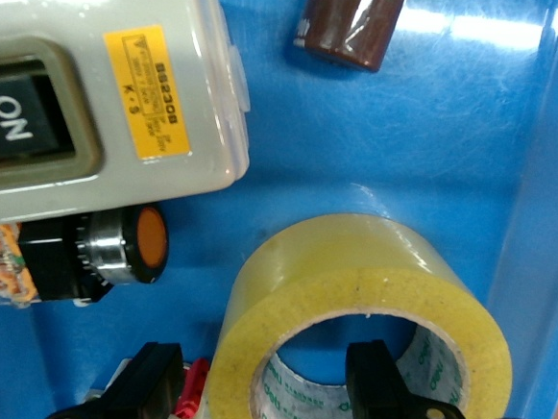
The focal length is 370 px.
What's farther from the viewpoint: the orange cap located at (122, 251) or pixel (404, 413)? The orange cap located at (122, 251).
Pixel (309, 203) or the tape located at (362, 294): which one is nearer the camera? The tape located at (362, 294).
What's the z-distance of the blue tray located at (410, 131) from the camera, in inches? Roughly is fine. 6 inches.
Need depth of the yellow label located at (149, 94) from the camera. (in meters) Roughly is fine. 0.09 meters.
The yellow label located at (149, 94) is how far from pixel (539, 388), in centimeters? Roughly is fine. 19 centimeters.
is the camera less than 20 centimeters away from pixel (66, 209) Yes.
